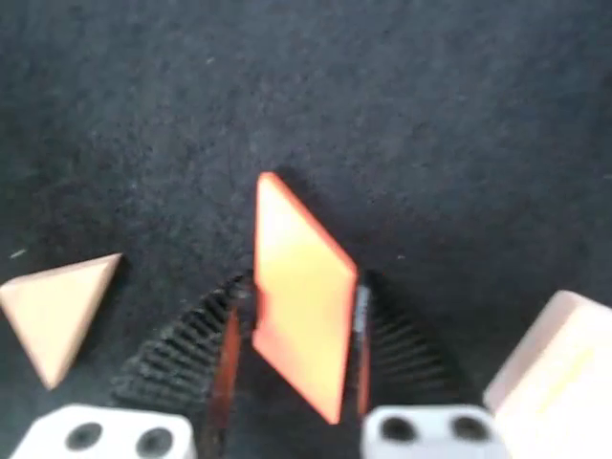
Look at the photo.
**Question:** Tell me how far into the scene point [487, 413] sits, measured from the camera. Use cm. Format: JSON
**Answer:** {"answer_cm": 7.9}

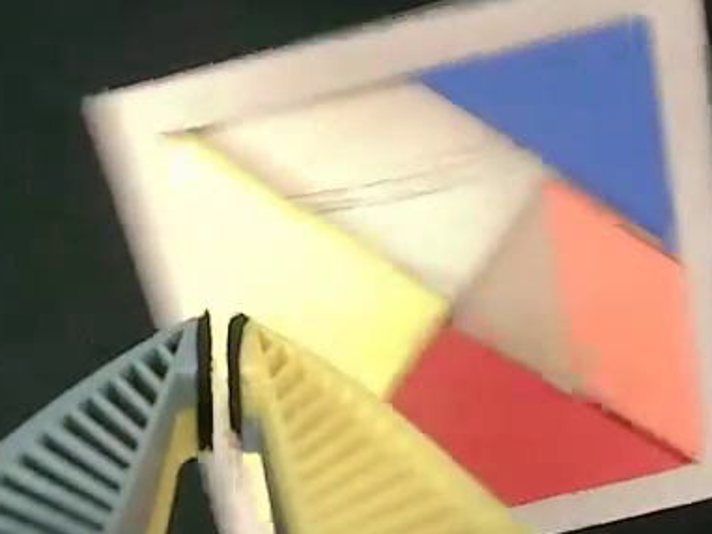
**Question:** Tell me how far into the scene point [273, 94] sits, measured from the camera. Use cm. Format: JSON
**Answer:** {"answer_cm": 16.7}

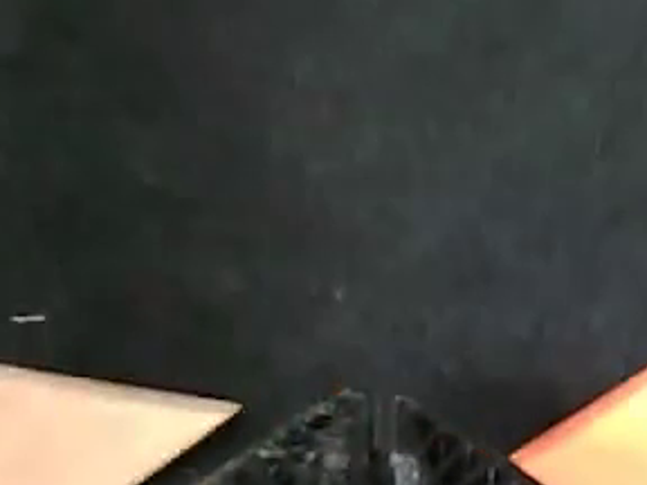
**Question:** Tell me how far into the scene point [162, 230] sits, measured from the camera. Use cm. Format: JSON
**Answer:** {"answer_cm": 14.5}

